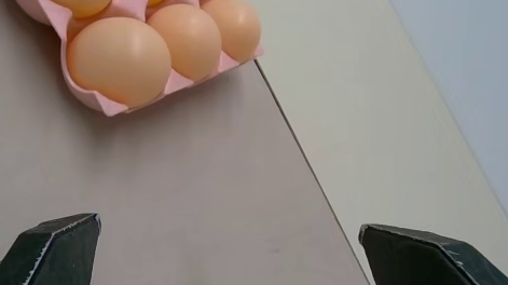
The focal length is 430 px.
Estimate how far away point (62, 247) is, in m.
0.077
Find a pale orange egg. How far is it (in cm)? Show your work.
Location: (98, 63)
Opposite edges: (74, 38), (167, 77)
Span in the image = √((167 - 74)² + (77 - 38)²) = 101 px
Actual span ≈ 4.2 cm
Distance = focal length × actual span / span in the image = 430 × 4.2 / 101 = 17.9 cm
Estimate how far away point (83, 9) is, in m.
0.181
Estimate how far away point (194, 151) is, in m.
0.232
